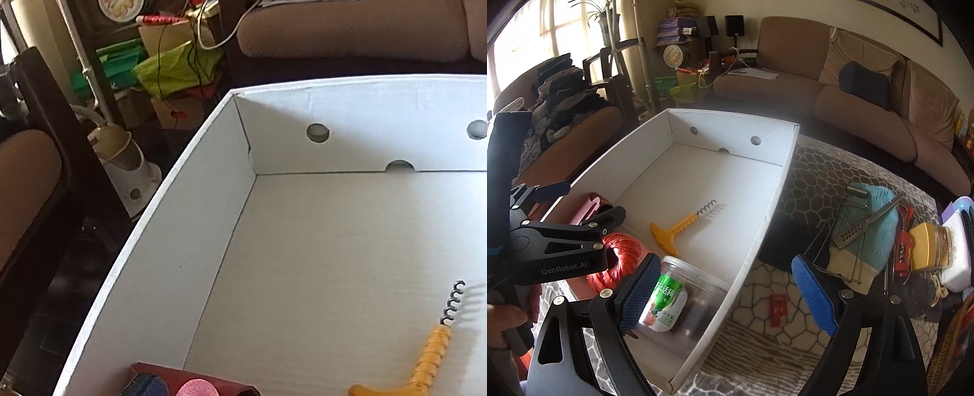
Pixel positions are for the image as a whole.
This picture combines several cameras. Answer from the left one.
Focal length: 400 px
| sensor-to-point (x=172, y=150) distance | 137.3 centimetres |
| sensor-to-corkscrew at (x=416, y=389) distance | 19.8 centimetres |
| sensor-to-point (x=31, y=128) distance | 77.3 centimetres |
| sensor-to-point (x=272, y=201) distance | 37.9 centimetres |
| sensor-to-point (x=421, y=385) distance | 20.0 centimetres |
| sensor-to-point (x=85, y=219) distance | 85.5 centimetres |
